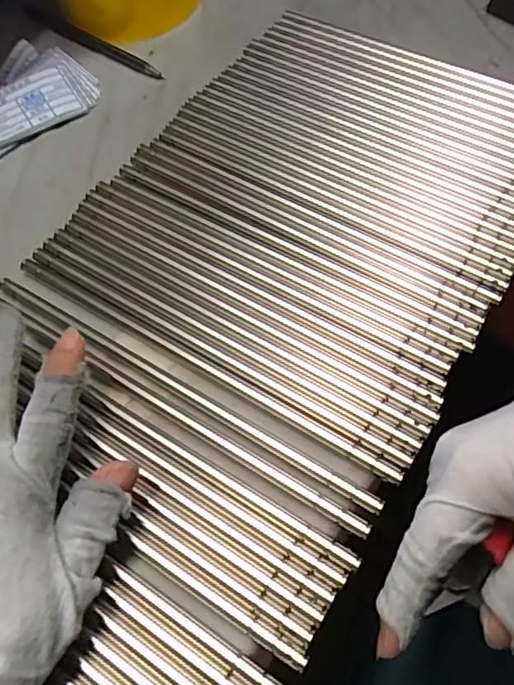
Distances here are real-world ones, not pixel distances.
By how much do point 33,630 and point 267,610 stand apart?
86mm

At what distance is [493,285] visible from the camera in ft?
0.959

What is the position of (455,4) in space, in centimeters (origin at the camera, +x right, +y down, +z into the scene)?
(14.6, -24.9, 39.4)

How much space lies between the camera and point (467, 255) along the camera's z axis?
30.2cm

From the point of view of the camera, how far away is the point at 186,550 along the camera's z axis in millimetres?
255

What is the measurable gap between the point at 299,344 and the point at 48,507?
5.17 inches

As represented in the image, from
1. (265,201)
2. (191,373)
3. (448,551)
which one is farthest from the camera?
(265,201)

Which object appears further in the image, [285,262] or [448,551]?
[285,262]

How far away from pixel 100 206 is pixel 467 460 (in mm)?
246

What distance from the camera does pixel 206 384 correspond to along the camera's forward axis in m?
0.287

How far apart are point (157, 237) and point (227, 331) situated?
0.075m

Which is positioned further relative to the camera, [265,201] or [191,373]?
[265,201]

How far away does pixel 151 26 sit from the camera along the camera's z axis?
0.410 metres

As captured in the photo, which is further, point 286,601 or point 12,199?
point 12,199

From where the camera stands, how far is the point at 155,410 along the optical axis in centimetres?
28.5

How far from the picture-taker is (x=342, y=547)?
0.813ft

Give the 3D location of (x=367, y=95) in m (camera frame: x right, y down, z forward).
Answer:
(0.073, -0.162, 0.361)

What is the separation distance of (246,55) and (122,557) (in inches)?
12.68

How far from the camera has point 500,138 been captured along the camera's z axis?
1.095 feet

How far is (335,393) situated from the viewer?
277mm

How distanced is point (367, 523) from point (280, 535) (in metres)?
0.037

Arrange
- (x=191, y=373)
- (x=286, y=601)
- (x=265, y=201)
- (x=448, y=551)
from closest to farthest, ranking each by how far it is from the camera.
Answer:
(x=448, y=551), (x=286, y=601), (x=191, y=373), (x=265, y=201)

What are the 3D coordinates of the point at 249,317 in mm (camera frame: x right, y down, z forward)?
(-4, -13, 297)
